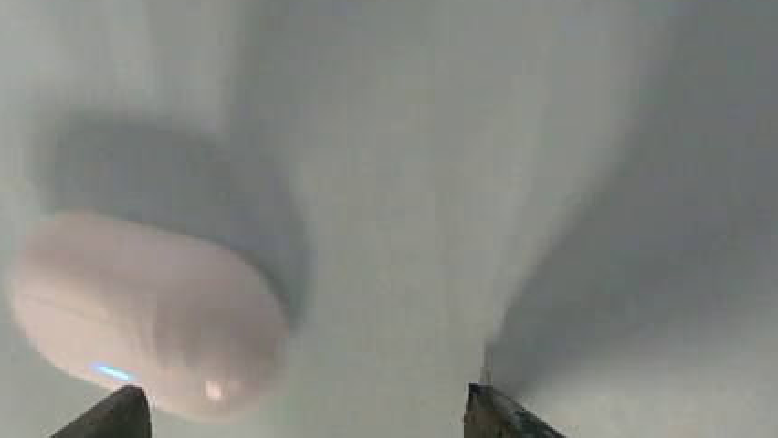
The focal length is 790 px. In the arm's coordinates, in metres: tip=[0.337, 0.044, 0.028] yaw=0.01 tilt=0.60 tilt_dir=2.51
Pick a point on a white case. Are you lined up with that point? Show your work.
White case: at (147, 314)
Where the gripper would land if it went straight down: (347, 356)
Error right in the picture ≈ -0.029 m
Error up in the picture ≈ 0.015 m
Picture right, in the arm's axes = (cos(yaw), sin(yaw)) = (cos(0.01), sin(0.01)) = (1.000, 0.010)
Picture up, in the arm's axes = (-sin(yaw), cos(yaw)) = (-0.010, 1.000)
Move = error right × picture right + error up × picture up = -0.029 × (1.000, 0.010) + 0.015 × (-0.010, 1.000) = (-0.029, 0.015) m
Target = tip + move = (0.337, 0.044) + (-0.029, 0.015) = (0.308, 0.059) m
Length of the move = √((-0.029)² + 0.015²) = 0.033 m
Lined up (within 0.02 m)? 0.033 ≥ 0.02, so no
